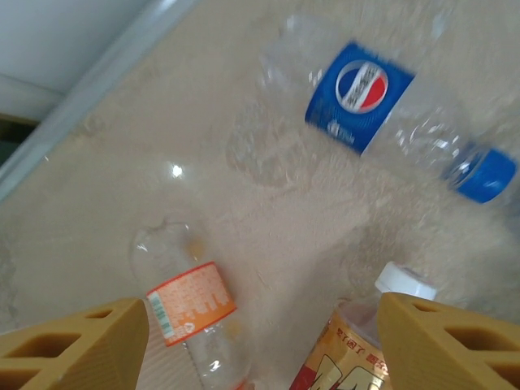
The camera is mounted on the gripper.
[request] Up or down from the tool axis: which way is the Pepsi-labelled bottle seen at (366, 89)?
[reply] up
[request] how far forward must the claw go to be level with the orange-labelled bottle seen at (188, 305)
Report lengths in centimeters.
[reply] 9.6 cm
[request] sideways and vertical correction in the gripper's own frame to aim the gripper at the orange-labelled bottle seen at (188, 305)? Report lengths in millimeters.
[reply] left: 50 mm; down: 97 mm
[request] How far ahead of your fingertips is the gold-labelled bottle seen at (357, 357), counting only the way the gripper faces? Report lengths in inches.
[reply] 1.7 in
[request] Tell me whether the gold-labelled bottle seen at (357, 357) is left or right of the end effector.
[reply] right
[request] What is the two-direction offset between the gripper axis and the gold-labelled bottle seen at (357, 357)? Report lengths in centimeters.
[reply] right: 5.3 cm; down: 8.2 cm
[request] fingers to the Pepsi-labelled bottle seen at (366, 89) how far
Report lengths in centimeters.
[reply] 12.9 cm
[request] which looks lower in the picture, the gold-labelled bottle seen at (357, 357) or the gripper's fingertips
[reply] the gold-labelled bottle seen at (357, 357)
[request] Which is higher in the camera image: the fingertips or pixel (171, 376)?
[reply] the fingertips
